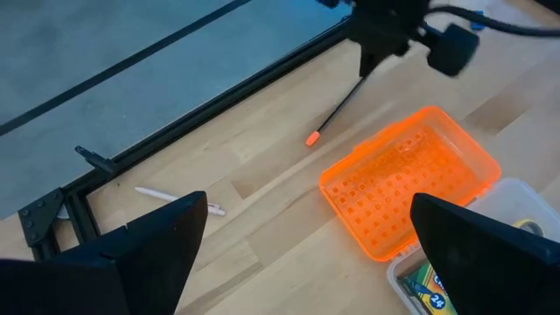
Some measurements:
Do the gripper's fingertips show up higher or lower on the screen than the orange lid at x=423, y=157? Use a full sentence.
In the camera image, the gripper's fingertips appear lower than the orange lid at x=423, y=157.
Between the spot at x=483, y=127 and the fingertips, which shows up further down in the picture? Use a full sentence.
The fingertips are further down in the picture.
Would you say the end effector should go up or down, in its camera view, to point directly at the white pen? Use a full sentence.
The gripper, to aim squarely at the white pen, must move in the image down.
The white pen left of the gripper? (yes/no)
Yes.
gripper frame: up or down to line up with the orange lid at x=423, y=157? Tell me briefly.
Move down.
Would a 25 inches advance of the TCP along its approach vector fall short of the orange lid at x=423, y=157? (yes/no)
No.
